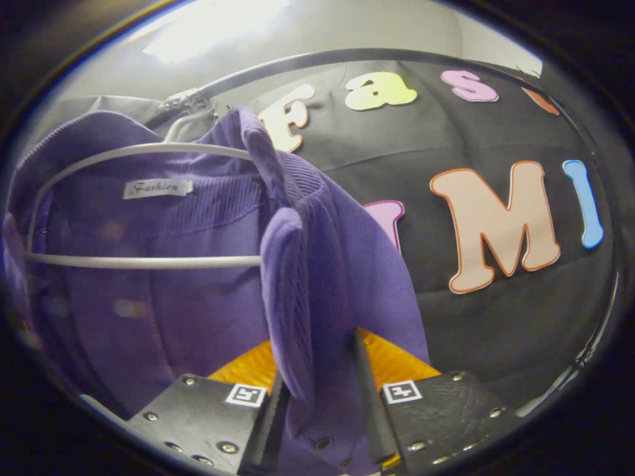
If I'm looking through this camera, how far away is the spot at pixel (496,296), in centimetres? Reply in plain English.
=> The distance between the lens and the spot at pixel (496,296) is 33.2 cm.
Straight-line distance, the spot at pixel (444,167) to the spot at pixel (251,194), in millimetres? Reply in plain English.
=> The Euclidean distance from the spot at pixel (444,167) to the spot at pixel (251,194) measures 449 mm.
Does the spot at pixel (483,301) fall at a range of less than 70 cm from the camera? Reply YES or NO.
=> YES
